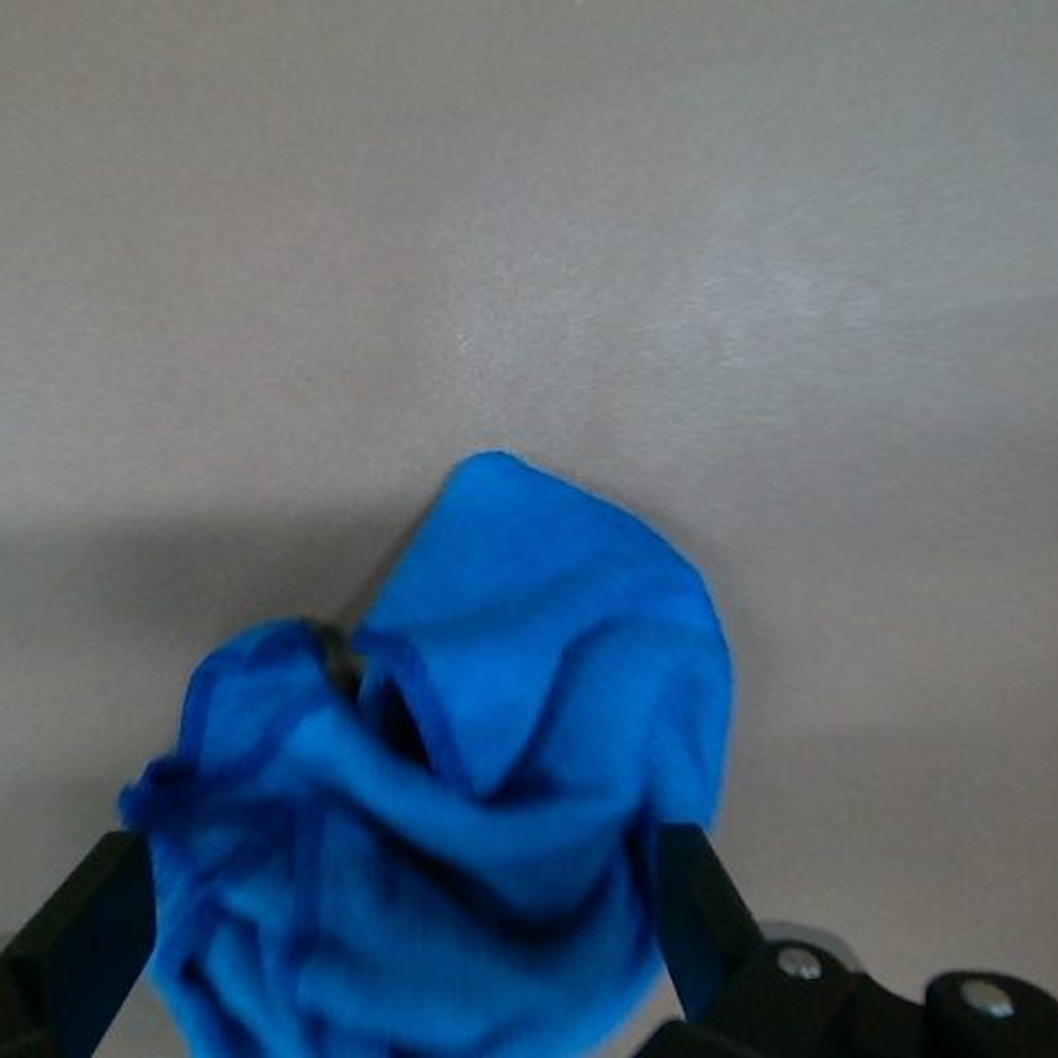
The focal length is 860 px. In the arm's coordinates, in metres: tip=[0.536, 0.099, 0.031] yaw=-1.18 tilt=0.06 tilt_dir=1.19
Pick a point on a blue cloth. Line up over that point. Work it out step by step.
Blue cloth: pixel (404, 869)
Where the gripper would land: (405, 842)
Gap right in the image ≈ 0.000 m
Gap up in the image ≈ 0.001 m
Image right, in the arm's axes = (cos(yaw), sin(yaw)) = (cos(-1.18), sin(-1.18)) = (0.381, -0.925)
Image up, in the arm's axes = (-sin(yaw), cos(yaw)) = (0.925, 0.381)
Move = gap right × image right + gap up × image up = 0.000 × (0.381, -0.925) + 0.001 × (0.925, 0.381) = (0.001, 0.000) m
Target = tip + move = (0.536, 0.099) + (0.001, 0.000) = (0.537, 0.099) m
Length of the move = √(0.001² + 0.000²) = 0.001 m
Lined up before moving (within 0.02 m)? 0.001 < 0.02, so yes
